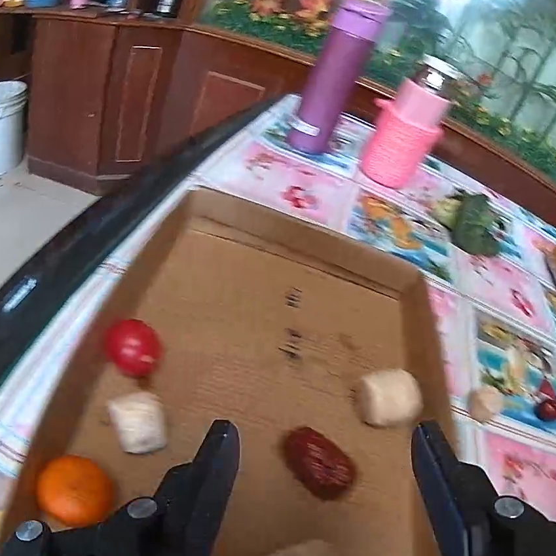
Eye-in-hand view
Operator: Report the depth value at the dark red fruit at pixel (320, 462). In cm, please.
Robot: 19 cm
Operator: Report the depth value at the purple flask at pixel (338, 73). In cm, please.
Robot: 43 cm
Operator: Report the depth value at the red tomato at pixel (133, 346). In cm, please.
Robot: 19 cm
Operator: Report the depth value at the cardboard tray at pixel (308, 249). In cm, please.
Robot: 33 cm
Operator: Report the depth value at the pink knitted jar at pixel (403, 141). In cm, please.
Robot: 47 cm
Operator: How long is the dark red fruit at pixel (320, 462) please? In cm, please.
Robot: 4 cm
